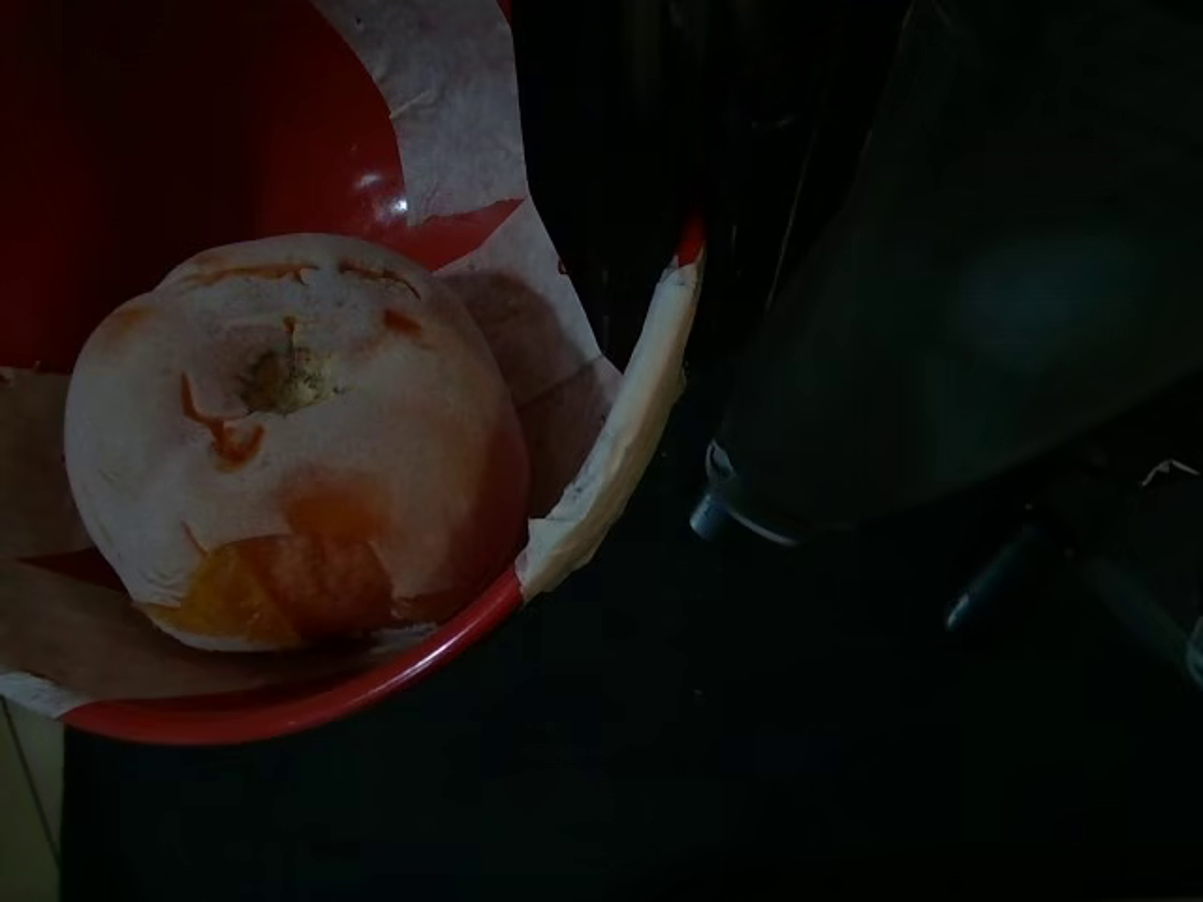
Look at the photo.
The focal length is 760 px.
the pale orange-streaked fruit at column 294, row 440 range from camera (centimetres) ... 9.4
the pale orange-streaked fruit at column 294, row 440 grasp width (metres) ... 0.060
